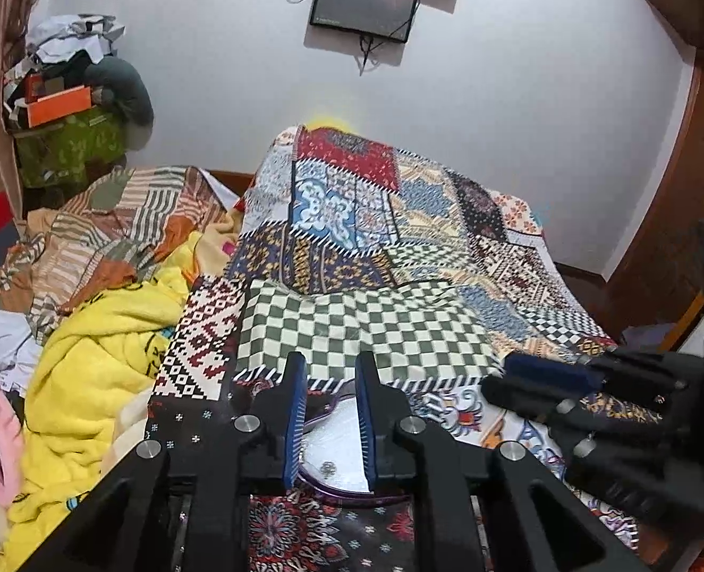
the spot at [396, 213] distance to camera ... 651 millimetres
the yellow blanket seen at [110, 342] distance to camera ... 280 millimetres
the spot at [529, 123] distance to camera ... 1299 millimetres
